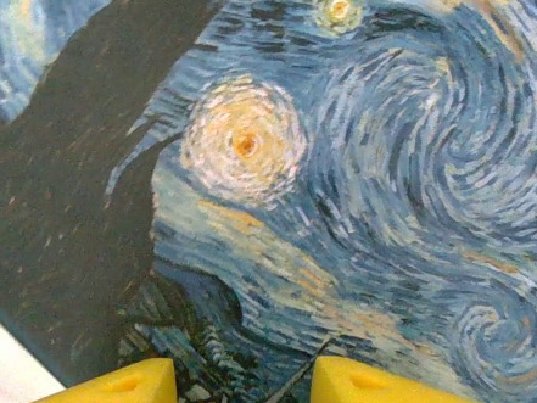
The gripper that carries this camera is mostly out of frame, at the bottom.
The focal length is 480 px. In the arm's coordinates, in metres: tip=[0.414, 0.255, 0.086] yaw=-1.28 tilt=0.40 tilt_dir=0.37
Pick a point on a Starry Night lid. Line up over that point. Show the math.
Starry Night lid: at (364, 143)
Going straight down, the gripper lands at: (246, 352)
Offset right in the image ≈ 0.029 m
Offset up in the image ≈ 0.048 m
Image right, in the arm's axes = (cos(yaw), sin(yaw)) = (cos(-1.28), sin(-1.28)) = (0.287, -0.958)
Image up, in the arm's axes = (-sin(yaw), cos(yaw)) = (0.958, 0.287)
Move = offset right * image right + offset up * image up = 0.029 * (0.287, -0.958) + 0.048 * (0.958, 0.287) = (0.054, -0.014) m
New position = tip + move = (0.414, 0.255) + (0.054, -0.014) = (0.468, 0.241) m
Length of the move = sqrt(0.054^2 + (-0.014)^2) = 0.056 m
Lined up to begin with (within 0.02 m)? 0.056 >= 0.02, so no
